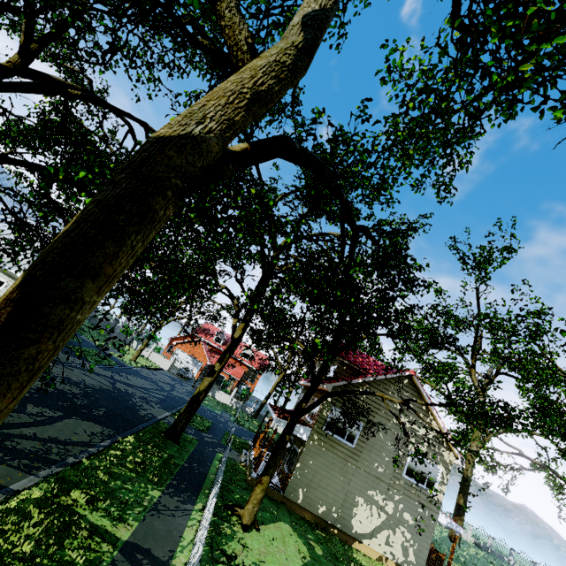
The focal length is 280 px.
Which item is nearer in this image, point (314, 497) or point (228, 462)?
point (314, 497)

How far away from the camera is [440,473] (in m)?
15.9

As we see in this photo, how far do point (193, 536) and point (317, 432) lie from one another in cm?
869

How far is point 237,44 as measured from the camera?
3.62 meters

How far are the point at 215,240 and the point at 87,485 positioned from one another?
26.8 ft

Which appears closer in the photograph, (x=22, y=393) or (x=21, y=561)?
(x=22, y=393)

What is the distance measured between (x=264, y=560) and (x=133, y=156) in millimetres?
12137

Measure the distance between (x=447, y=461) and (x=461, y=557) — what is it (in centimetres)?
1919

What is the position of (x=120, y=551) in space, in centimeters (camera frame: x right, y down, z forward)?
(-380, 629, 663)

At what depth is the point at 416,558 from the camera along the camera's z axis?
1456 centimetres

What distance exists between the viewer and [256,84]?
334 cm

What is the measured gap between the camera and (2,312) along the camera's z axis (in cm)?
212

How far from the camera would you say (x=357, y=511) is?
14.9m

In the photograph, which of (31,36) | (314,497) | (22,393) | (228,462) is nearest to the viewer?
(22,393)

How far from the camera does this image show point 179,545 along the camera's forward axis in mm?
7910

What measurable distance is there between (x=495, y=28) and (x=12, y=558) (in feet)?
43.7

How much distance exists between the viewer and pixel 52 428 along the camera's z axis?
10.2 m

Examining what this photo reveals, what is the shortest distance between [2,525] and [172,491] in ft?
18.1

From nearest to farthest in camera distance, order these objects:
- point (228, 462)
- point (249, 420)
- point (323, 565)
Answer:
point (323, 565), point (228, 462), point (249, 420)

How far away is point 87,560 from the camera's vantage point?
6.00 m

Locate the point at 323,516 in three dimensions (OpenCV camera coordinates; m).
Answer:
(2.08, 12.11, 14.66)

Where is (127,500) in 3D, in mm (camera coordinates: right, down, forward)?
(-4696, 6569, 8562)

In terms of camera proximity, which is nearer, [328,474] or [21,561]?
[21,561]
